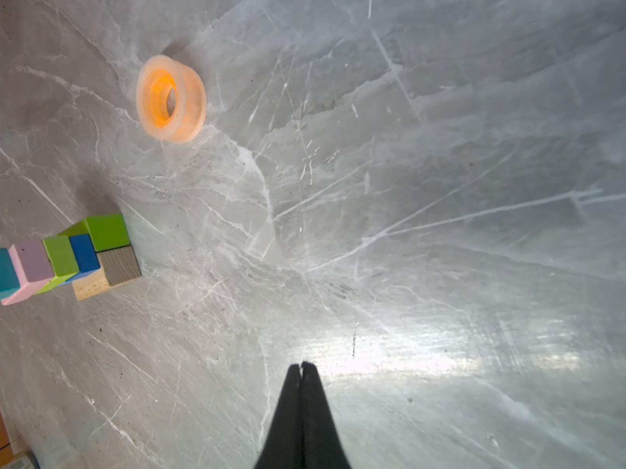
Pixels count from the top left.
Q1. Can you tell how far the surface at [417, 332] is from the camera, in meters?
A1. about 0.150m

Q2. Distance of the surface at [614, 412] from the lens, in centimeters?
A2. about 12.2cm

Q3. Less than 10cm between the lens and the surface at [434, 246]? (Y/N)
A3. N

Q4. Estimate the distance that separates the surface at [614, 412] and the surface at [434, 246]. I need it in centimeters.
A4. about 9.7cm

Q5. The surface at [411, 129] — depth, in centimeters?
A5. about 13.5cm

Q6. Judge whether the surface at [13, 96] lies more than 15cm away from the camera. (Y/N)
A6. Y

